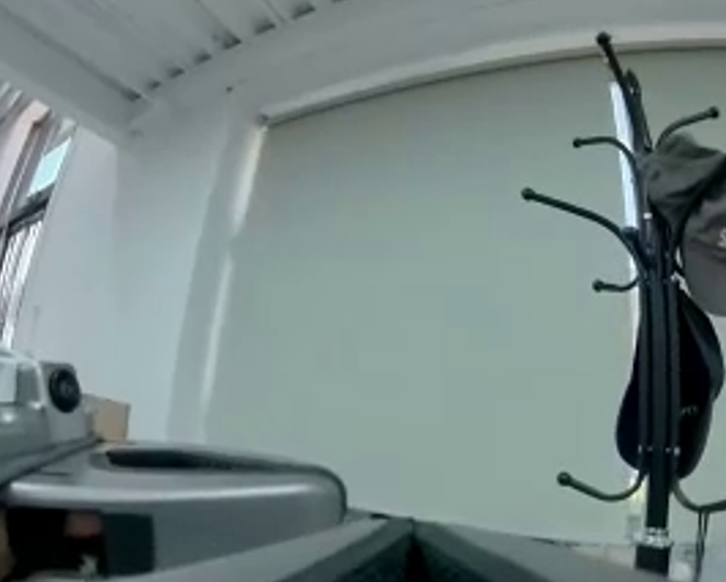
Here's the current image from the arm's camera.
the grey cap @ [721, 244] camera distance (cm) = 43.5
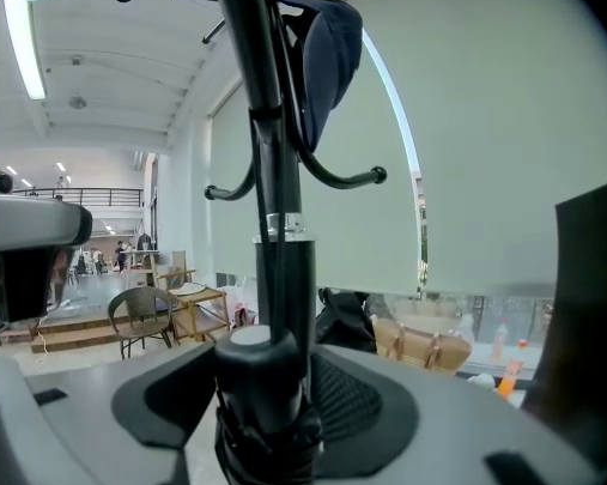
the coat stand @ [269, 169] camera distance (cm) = 14.0
